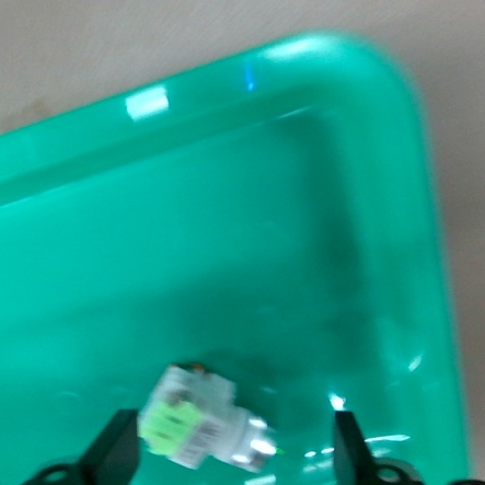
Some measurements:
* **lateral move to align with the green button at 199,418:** left by 2.0 centimetres
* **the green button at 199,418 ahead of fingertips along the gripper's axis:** 4.1 centimetres
